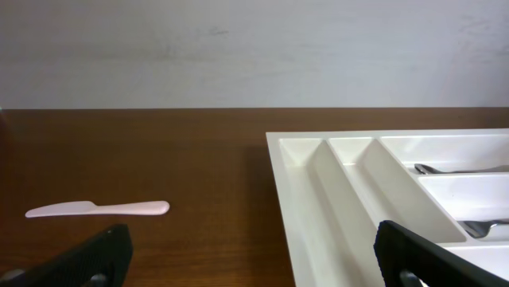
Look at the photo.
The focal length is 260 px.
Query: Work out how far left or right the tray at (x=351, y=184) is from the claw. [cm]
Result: Right: 11.7 cm.
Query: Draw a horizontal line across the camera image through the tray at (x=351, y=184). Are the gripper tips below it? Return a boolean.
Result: True.
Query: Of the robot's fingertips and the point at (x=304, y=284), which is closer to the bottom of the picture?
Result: The point at (x=304, y=284).
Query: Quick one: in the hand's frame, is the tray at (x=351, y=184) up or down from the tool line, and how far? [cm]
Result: Down: 11.1 cm.
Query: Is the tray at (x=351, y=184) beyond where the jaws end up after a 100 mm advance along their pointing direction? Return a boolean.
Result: True
